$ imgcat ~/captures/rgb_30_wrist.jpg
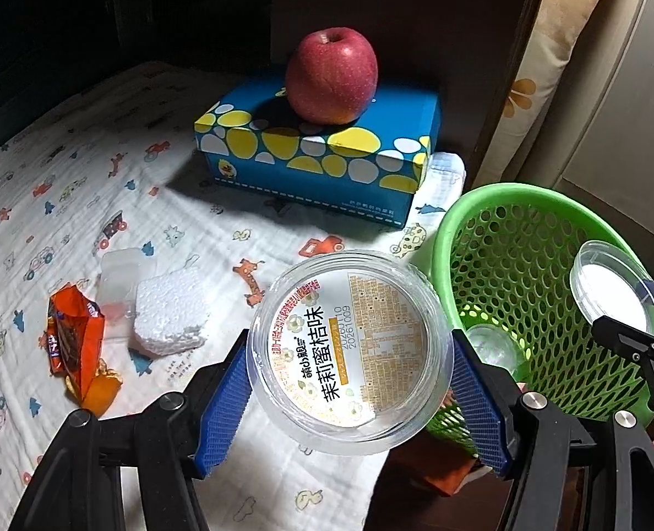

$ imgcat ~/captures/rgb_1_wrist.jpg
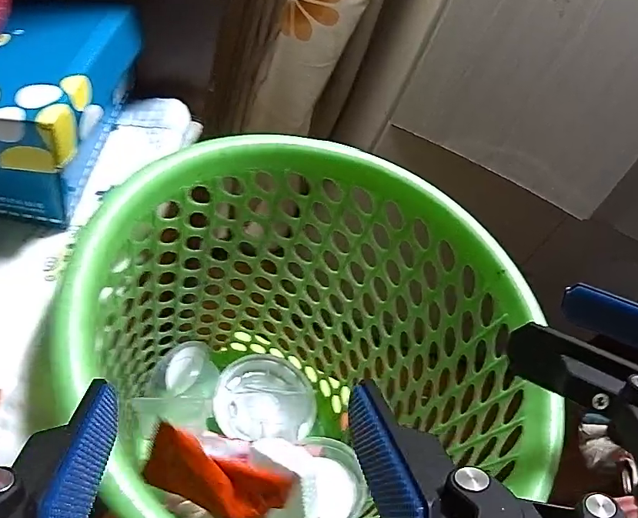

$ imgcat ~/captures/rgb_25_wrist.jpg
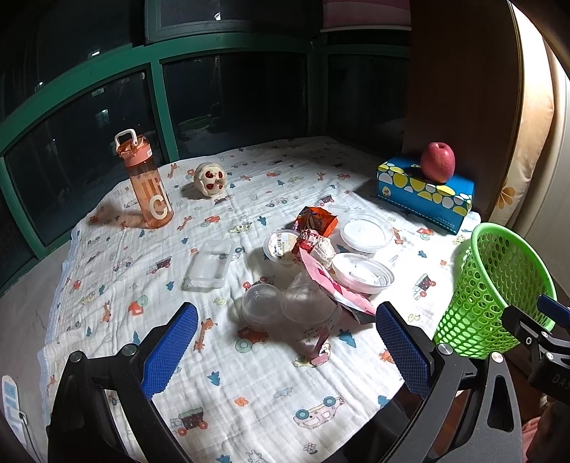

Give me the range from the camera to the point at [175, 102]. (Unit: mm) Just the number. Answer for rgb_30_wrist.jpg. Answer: 487
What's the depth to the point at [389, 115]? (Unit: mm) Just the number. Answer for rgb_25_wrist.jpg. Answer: 615
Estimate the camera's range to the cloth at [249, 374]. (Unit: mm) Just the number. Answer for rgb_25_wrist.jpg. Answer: 222
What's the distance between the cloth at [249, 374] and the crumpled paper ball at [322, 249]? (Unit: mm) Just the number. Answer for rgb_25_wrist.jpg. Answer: 177
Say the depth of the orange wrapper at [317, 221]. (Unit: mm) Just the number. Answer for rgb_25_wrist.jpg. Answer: 360
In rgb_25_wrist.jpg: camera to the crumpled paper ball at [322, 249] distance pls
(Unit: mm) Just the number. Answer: 271
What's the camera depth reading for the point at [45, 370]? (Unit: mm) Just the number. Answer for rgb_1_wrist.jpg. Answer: 196
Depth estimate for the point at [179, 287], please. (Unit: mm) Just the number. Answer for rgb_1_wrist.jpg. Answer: 317
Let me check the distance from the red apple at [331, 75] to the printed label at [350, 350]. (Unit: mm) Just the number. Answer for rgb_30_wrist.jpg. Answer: 214
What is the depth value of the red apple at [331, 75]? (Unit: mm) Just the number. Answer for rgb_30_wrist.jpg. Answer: 234
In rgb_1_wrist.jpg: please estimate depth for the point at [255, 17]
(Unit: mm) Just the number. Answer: 332
